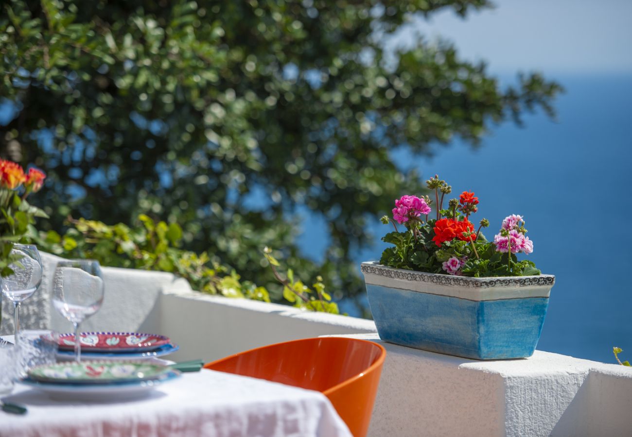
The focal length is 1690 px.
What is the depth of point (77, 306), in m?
3.37
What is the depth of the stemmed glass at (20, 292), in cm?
361.7
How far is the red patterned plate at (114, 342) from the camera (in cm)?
353.4
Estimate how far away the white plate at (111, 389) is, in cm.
314.9
